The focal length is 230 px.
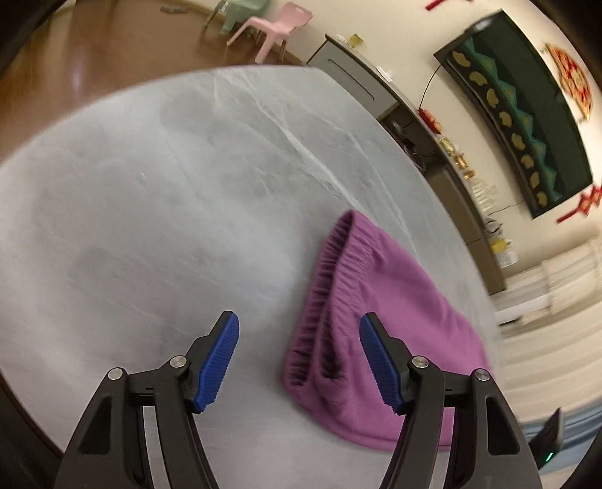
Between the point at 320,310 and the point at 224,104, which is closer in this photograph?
the point at 320,310

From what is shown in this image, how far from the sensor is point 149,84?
0.549ft

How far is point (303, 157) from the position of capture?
0.25 metres

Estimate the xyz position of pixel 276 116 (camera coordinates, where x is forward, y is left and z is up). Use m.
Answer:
(0.257, 0.026, 0.178)

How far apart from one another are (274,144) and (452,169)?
142.6cm

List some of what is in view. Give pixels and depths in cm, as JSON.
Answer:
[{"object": "ribbed elastic waistband", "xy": [327, 285], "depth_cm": 17.9}]

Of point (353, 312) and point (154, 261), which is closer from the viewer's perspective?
point (154, 261)

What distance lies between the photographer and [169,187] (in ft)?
0.49

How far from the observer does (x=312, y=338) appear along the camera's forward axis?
15.5 centimetres

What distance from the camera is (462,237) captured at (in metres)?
1.34

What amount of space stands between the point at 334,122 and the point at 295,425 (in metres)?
0.41

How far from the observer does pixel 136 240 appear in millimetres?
125

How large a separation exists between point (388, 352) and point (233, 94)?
0.31 metres

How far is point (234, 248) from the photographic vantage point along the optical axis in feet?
0.55

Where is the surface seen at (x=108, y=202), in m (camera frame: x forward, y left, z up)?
(0.119, 0.132, 0.038)

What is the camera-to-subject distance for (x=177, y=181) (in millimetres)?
156

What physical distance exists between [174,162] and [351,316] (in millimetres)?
187

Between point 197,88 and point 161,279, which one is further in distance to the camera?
point 197,88
